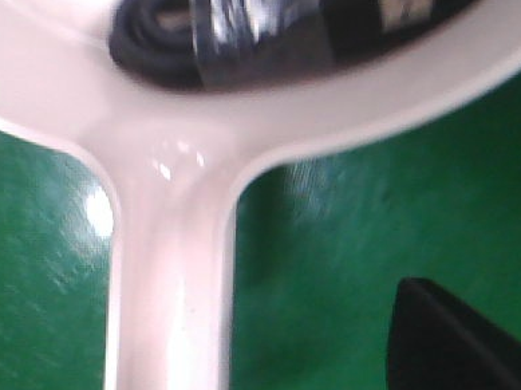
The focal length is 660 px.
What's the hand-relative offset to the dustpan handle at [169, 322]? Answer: 0.5 centimetres left, then 2.3 centimetres down, then 3.2 centimetres forward
